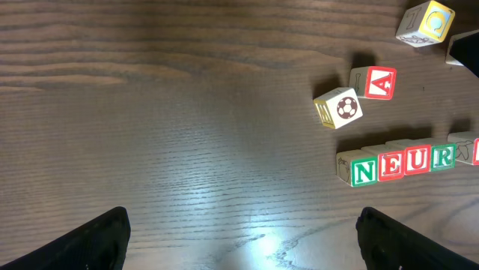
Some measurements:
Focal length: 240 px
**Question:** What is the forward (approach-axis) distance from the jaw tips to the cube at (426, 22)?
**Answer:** Still 18.0 centimetres.

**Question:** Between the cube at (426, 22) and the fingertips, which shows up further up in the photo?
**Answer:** The cube at (426, 22) is further up in the photo.

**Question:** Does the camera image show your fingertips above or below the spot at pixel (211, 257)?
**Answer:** In the camera image, the fingertips are above the spot at pixel (211, 257).

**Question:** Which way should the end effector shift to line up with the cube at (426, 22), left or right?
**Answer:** right

